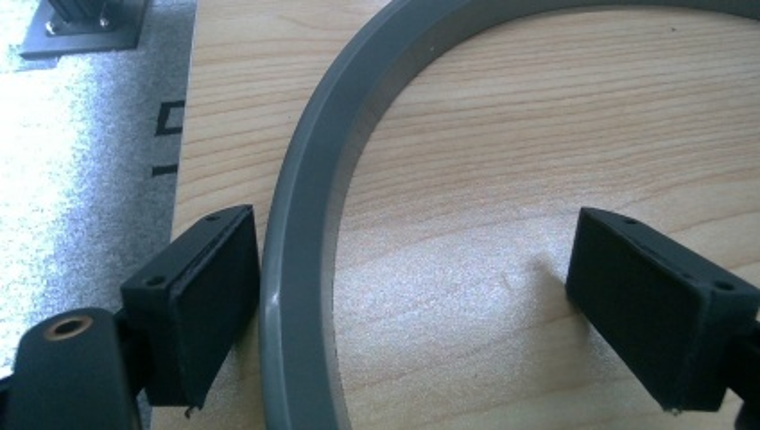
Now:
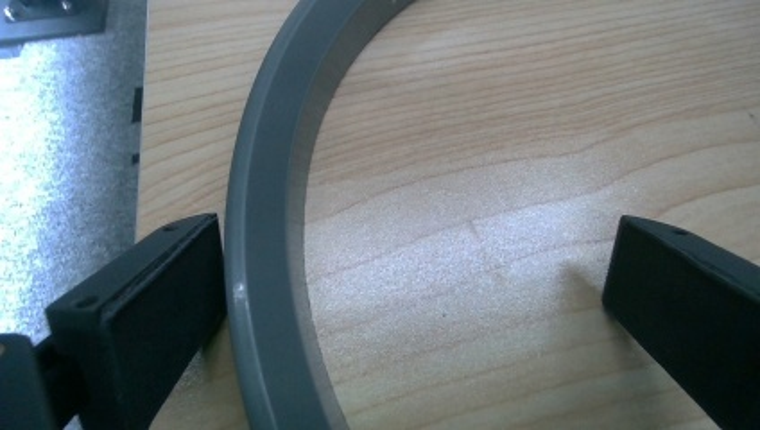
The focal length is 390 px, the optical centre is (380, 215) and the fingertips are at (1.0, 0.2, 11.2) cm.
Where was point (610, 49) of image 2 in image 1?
[647, 105]
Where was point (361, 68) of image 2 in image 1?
[397, 113]
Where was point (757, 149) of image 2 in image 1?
out of view
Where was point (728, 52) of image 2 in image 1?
out of view
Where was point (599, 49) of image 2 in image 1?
[636, 105]
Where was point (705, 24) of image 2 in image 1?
[744, 84]
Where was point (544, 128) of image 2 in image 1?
[580, 183]
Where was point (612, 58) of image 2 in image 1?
[649, 114]
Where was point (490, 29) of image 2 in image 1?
[526, 80]
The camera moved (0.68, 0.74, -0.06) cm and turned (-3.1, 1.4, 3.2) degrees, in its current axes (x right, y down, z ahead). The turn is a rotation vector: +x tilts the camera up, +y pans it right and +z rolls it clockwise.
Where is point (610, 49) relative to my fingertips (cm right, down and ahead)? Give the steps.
Match in image 1: (647, 105)
Lens distortion: small
Corrected for the turn = (647, 105) rotated by (3.1, -1.4, -3.2) degrees = (631, 69)
Parallax in x = 631 − 610 = 21 px
Pixels from centre = 631 − 380 = 251 px
Depth = (focal length × move right − pixels from centre × move ahead) ÷ parallax = (390 × 0.68 − 251 × (-0.06)) ÷ 21 = (265.2 − (-15.06)) ÷ 21 = 280.26 ÷ 21 = 13.3 cm
Right of the camera = (x − centre x) × depth ÷ focal length = (610 − 380) × 13.3 ÷ 390 = 7.8 cm
Down from the camera = (y − centre y) × depth ÷ focal length = (49 − 215) × 13.3 ÷ 390 = -5.7 cm
From the fingertips = (right, down, depth) − fingertips = (7.8, -5.7, 13.3) − (1.0, 0.2, 11.2) = (6.8, -5.9, 2.1) cm
Would the fingertips close on that exact spot? no
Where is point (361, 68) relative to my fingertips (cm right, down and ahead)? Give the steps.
Match in image 1: (397, 113)
Lens distortion: small
Corrected for the turn = (397, 113) rotated by (3.1, -1.4, -3.2) degrees = (381, 90)
Parallax in y = 90 − 68 = 22 px
Pixels from centre = 90 − 215 = -125 px
Depth = (focal length × move down − pixels from centre × move ahead) ÷ parallax = (390 × 0.74 − (-125) × (-0.06)) ÷ 22 = (288.6 − 7.5) ÷ 22 = 281.1 ÷ 22 = 12.8 cm
Right of the camera = (x − centre x) × depth ÷ focal length = (361 − 380) × 12.8 ÷ 390 = -0.6 cm
Down from the camera = (y − centre y) × depth ÷ focal length = (68 − 215) × 12.8 ÷ 390 = -4.8 cm
From the fingertips = (right, down, depth) − fingertips = (-0.6, -4.8, 12.8) − (1.0, 0.2, 11.2) = (-1.6, -5.0, 1.6) cm
Would the fingertips close on that exact spot? no
